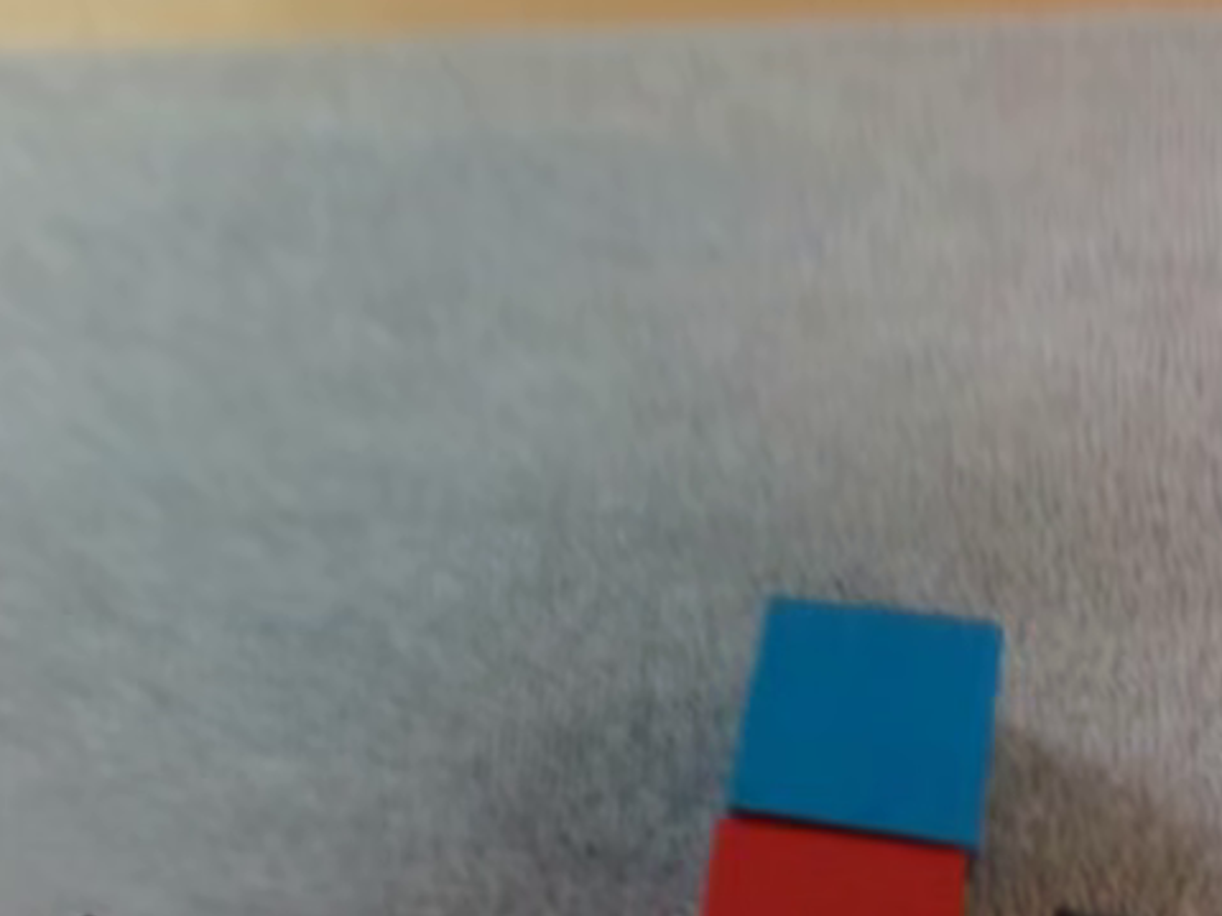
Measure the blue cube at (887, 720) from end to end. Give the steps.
Actual size ≈ 3.9 cm
Edges: (747, 698), (992, 738)
Size in pixels = √((992 - 747)² + (738 - 698)²) = 248 px
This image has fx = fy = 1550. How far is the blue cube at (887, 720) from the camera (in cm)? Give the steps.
Distance = focal length · actual size / size in pixels = 1550 · 3.9 / 248 = 24.4 cm
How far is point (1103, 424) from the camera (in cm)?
31.5
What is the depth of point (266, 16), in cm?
42.8
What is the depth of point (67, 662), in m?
0.34
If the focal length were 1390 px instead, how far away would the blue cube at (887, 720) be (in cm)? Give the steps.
Distance = focal length · actual size / size in pixels = 1390 · 3.9 / 248 = 21.9 cm
